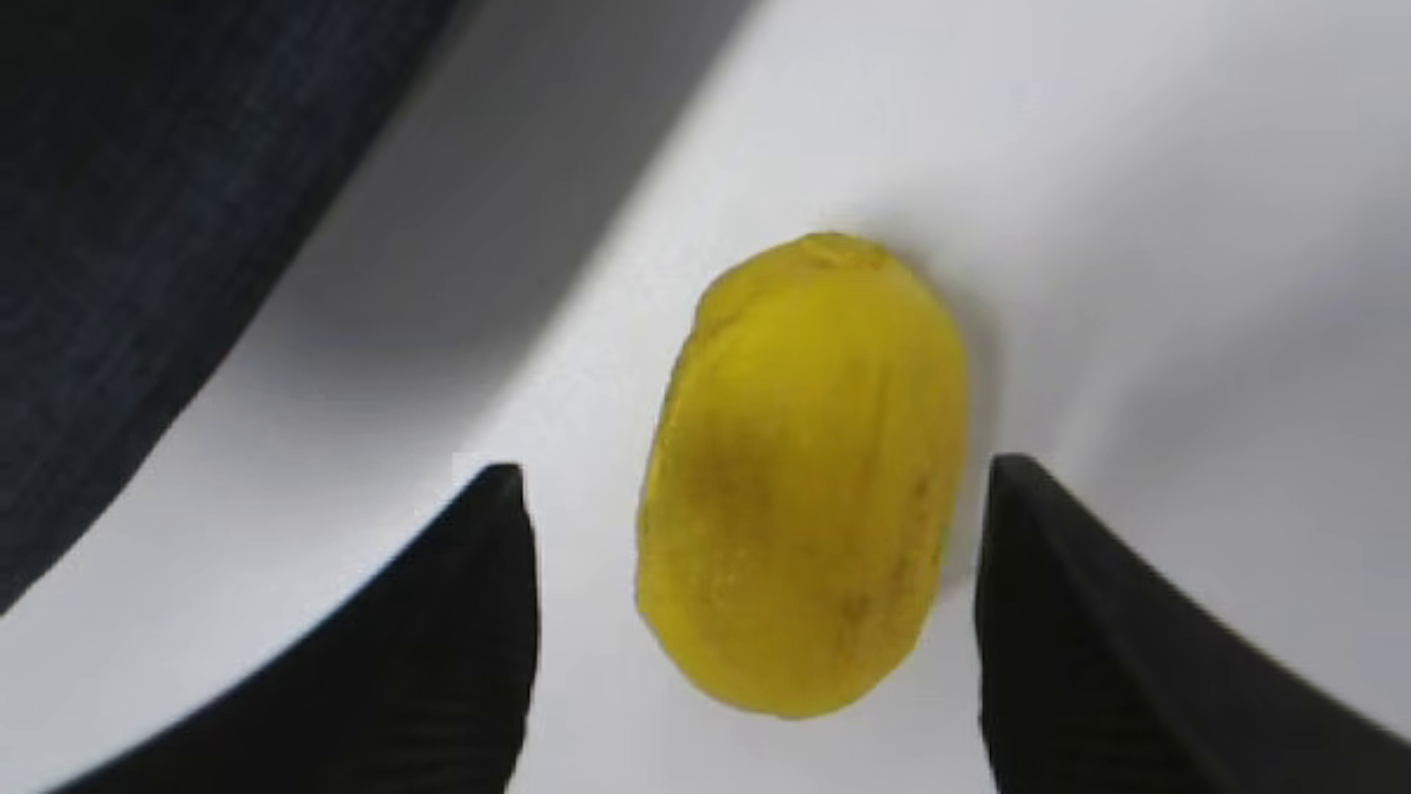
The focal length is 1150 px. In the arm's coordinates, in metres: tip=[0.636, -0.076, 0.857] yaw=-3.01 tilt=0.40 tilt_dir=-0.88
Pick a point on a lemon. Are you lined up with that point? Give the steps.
Lemon: pixel (802, 467)
Spot straight below the gripper: (796, 468)
Offset right in the picture ≈ 0.001 m
Offset up in the picture ≈ 0.000 m
Picture right, in the arm's axes = (cos(yaw), sin(yaw)) = (cos(-3.01), sin(-3.01)) = (-0.991, -0.131)
Picture up, in the arm's axes = (-sin(yaw), cos(yaw)) = (0.131, -0.991)
Move = offset right × picture right + offset up × picture up = 0.001 × (-0.991, -0.131) + 0.000 × (0.131, -0.991) = (-0.001, 0.000) m
Target = tip + move = (0.636, -0.076) + (-0.001, 0.000) = (0.635, -0.076) m
Length of the move = √((-0.001)² + 0.000²) = 0.001 m
Lined up (within 0.02 m)? 0.001 < 0.02, so yes
